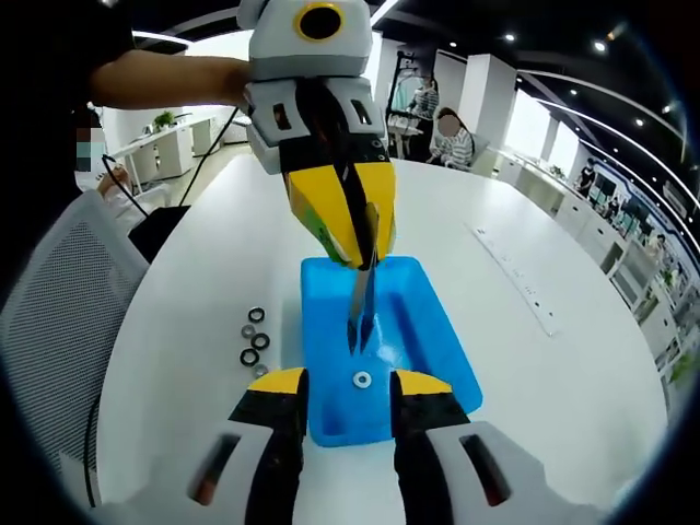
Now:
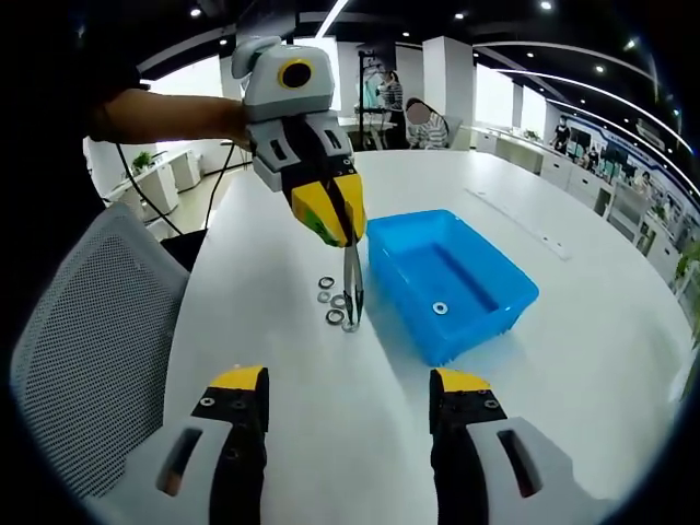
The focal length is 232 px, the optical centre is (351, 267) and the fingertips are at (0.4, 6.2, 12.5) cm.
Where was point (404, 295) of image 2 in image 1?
[319, 356]
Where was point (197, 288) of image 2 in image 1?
[151, 292]
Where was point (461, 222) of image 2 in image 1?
[425, 278]
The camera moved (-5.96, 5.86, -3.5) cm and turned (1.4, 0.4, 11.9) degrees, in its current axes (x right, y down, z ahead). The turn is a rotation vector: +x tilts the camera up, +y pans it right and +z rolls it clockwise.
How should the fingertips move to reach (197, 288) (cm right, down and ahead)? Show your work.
Match in image 1: (151, 292)
Lens distortion: too large to triangulate
Depth ≈ 25.8 cm
Right of the camera ≈ -20.5 cm
Down from the camera ≈ 2.7 cm
From the fingertips = (right, down, depth) − fingertips = (-20.5, 2.7, 25.8) − (0.4, 6.2, 12.5) = (-20.9, -3.5, 13.3) cm
If I closed now, would that point be between the fingertips? no
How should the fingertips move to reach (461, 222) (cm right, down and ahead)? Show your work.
Match in image 1: (425, 278)
Lens distortion: too large to triangulate
Depth ≈ 25.7 cm
Right of the camera ≈ 13.4 cm
Down from the camera ≈ -5.5 cm
From the fingertips = (right, down, depth) − fingertips = (13.4, -5.5, 25.7) − (0.4, 6.2, 12.5) = (13.0, -11.7, 13.2) cm
If I closed now, would that point be between the fingertips? no
